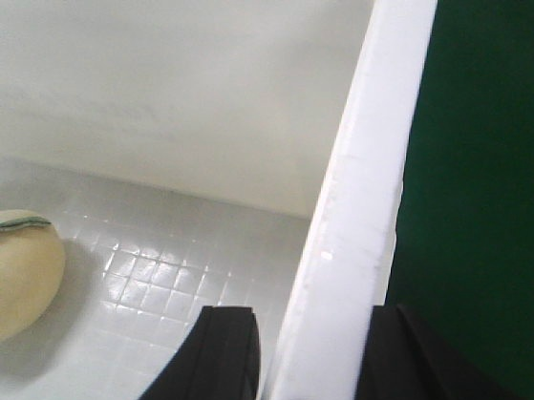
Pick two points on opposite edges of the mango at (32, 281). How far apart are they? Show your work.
Actual size ≈ 7.4 cm
Edge pixels: (32, 212), (32, 323)
Size in pixels = 323 - 212 = 111 px
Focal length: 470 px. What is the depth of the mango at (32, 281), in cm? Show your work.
Distance from the camera = focal length · actual size / size in pixels = 470 · 7.4 / 111 = 31.3 cm
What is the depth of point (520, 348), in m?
0.330
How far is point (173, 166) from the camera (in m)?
0.327
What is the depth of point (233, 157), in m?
0.295
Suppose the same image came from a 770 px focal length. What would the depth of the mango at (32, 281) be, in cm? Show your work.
Distance from the camera = focal length · actual size / size in pixels = 770 · 7.4 / 111 = 51.3 cm
